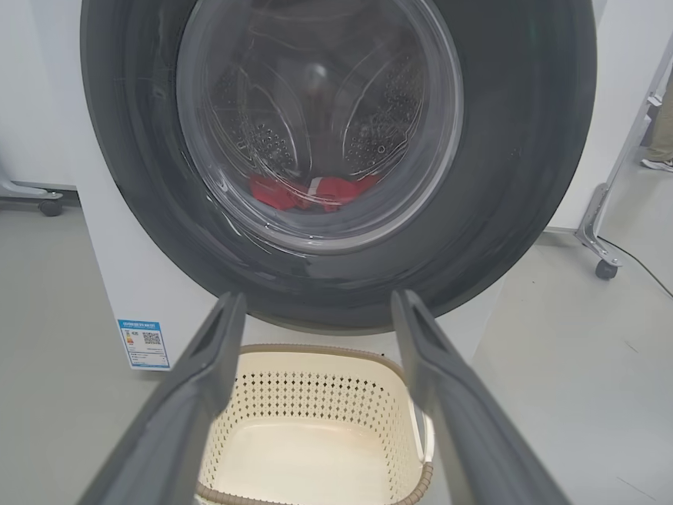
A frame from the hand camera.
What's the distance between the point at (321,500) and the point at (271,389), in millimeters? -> Roughly 130 millimeters in a straight line.
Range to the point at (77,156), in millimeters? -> 288 millimeters.
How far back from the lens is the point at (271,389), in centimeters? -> Around 45.9 centimeters.
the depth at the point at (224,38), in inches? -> Approximately 11.2 inches.
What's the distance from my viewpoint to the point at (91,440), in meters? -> Somewhere near 0.422 meters.
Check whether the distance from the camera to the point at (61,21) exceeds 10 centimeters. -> yes
